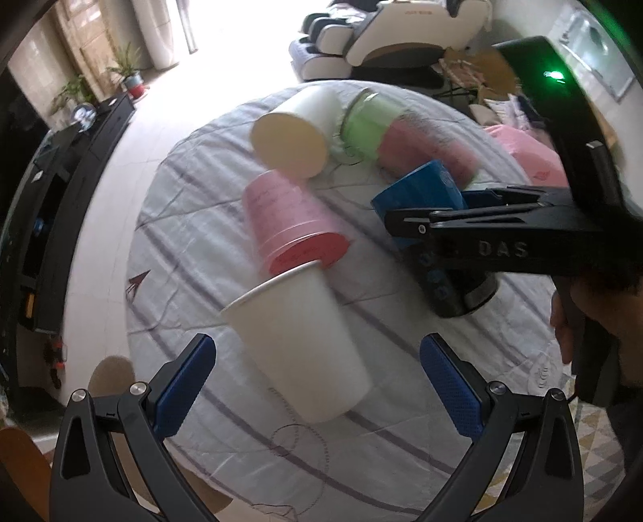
the pink cup at 289,225 range from camera (cm):
14.8
measured depth of point 285,390 (cm):
13.0
point 322,68 observed depth (cm):
121.9
d(point 121,194, the pink cup at 289,225) (cm):
137.7
